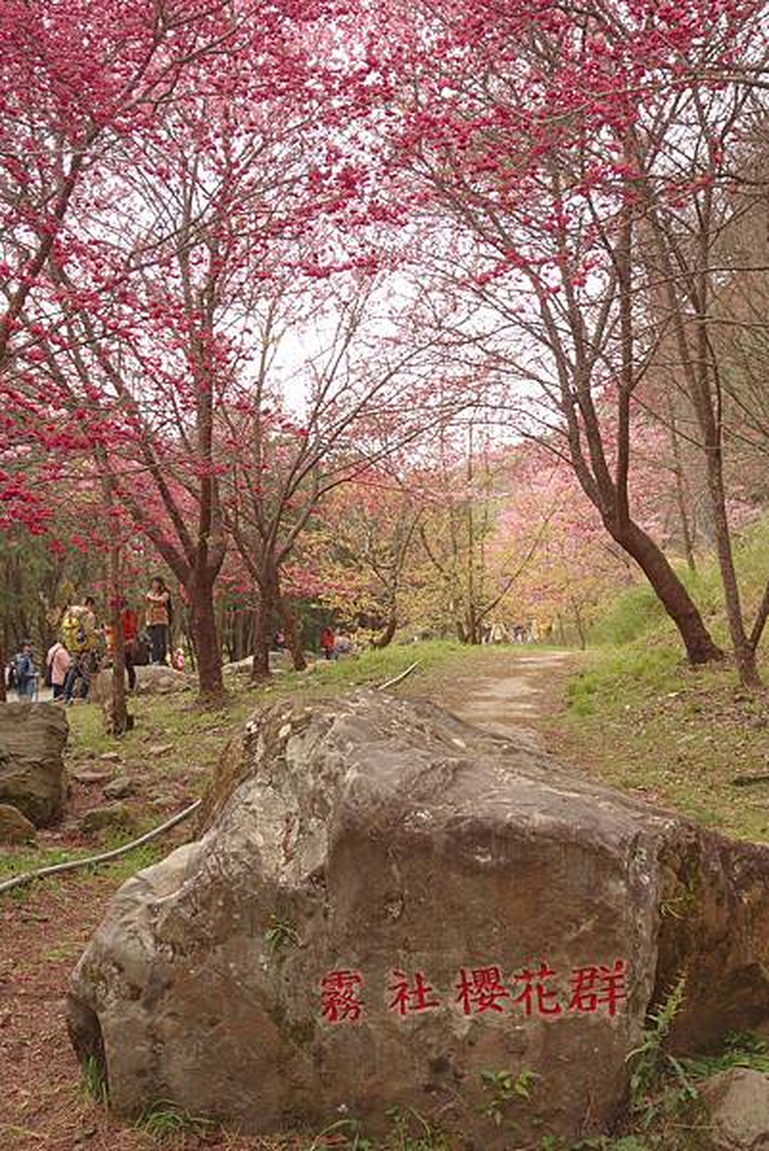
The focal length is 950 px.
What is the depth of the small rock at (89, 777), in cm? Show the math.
Edge pixels: (70, 778), (113, 776)
Real span: about 38.6 cm
Span in the image = sqrt((113 - 70)^2 + (778 - 776)^2) = 43 px
Distance = focal length * real span / span in the image = 950 * 38.6 / 43 = 852.8 cm
